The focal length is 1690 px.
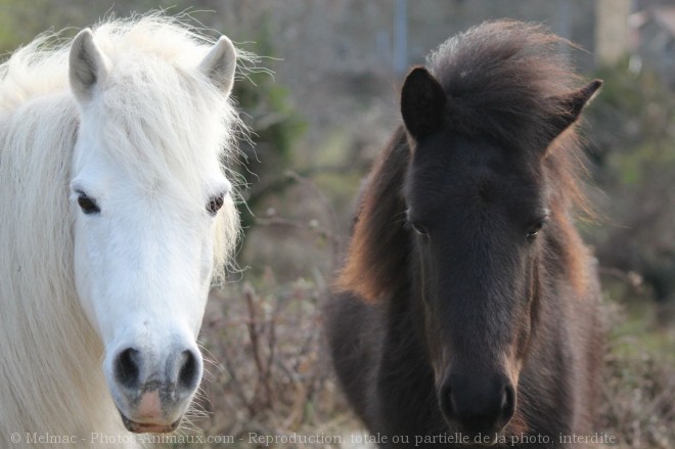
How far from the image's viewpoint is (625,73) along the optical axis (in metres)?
32.1

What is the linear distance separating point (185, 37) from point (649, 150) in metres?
20.0

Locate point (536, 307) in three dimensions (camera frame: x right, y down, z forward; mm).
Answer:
(731, 305, 6199)

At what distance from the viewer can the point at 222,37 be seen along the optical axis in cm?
560

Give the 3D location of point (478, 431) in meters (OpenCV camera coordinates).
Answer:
(0.44, 0.65, 5.27)

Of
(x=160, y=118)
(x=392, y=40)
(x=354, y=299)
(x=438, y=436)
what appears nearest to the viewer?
(x=160, y=118)

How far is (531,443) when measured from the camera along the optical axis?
637cm

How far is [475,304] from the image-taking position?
5.30m

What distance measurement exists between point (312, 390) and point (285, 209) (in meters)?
8.59

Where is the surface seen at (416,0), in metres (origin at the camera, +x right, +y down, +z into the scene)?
(2.70, -7.64, 57.53)

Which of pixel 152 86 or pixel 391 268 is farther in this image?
pixel 391 268

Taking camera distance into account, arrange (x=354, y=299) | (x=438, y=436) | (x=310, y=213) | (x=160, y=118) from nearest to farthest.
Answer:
(x=160, y=118), (x=438, y=436), (x=354, y=299), (x=310, y=213)

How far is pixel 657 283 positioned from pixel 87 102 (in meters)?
18.6

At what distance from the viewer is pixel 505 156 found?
226 inches

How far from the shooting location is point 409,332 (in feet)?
22.1

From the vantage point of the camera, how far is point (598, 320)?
8.91 metres

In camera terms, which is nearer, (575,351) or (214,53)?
(214,53)

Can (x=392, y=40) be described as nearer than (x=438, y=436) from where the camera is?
No

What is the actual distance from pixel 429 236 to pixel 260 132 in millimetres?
11316

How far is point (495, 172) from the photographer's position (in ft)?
18.5

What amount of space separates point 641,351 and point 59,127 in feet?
24.0

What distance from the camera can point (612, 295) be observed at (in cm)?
2139

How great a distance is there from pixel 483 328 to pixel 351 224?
4.39m
